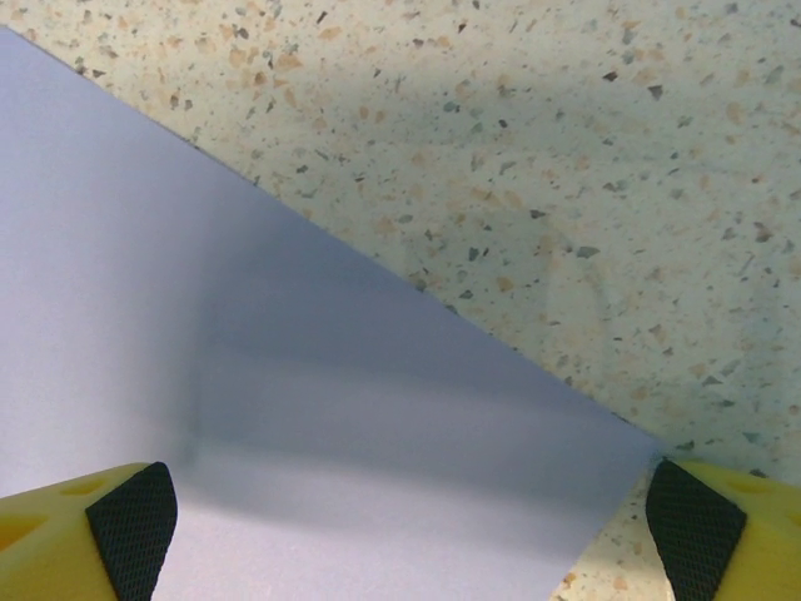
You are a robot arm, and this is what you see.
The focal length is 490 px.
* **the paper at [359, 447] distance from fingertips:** 1.4 cm.
